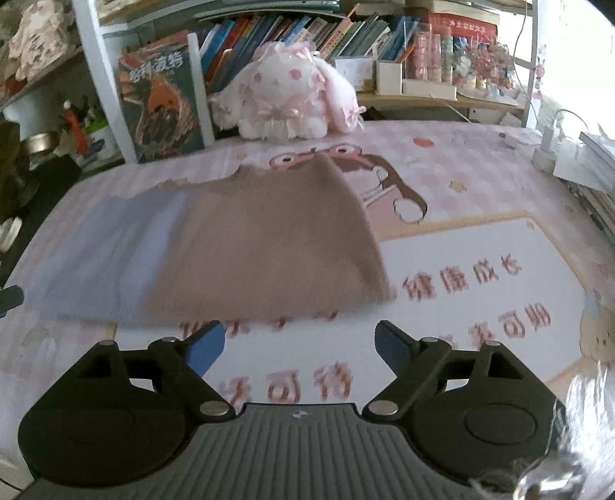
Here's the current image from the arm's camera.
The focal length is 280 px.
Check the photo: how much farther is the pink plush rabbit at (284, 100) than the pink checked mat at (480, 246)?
151 mm

